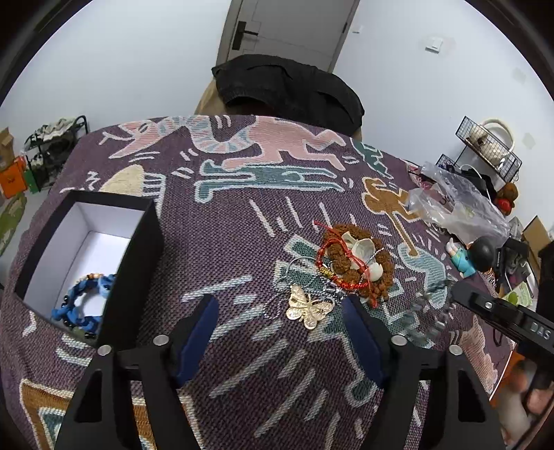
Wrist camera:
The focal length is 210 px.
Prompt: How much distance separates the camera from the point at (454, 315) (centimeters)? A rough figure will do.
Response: About 22 centimeters.

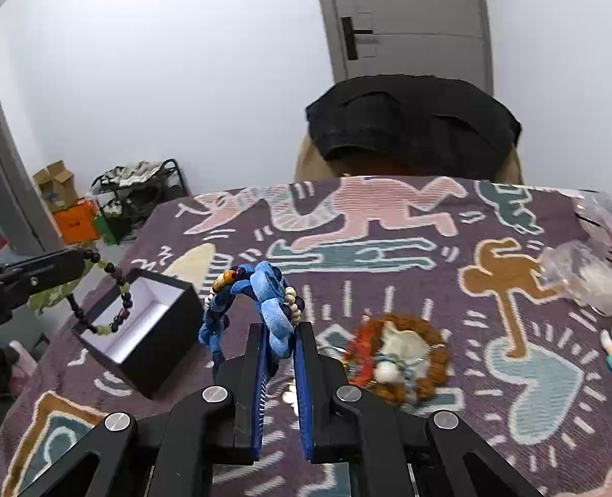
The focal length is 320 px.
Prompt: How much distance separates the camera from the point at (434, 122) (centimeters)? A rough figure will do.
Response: About 60 centimeters.

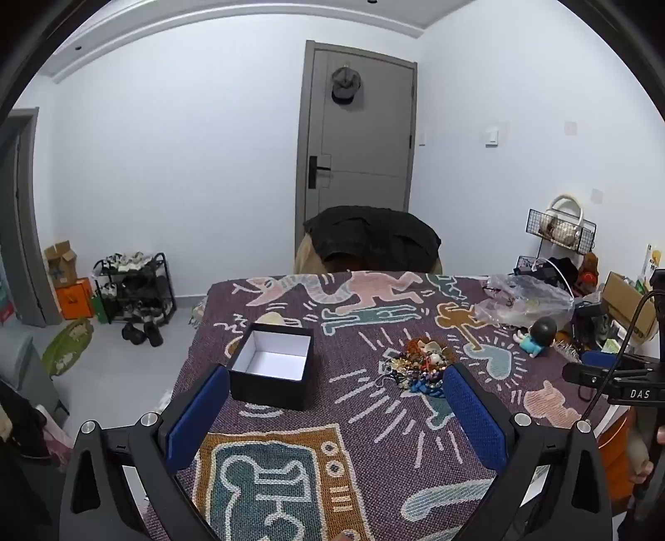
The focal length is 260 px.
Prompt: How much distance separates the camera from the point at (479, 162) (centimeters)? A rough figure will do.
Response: About 111 centimeters.

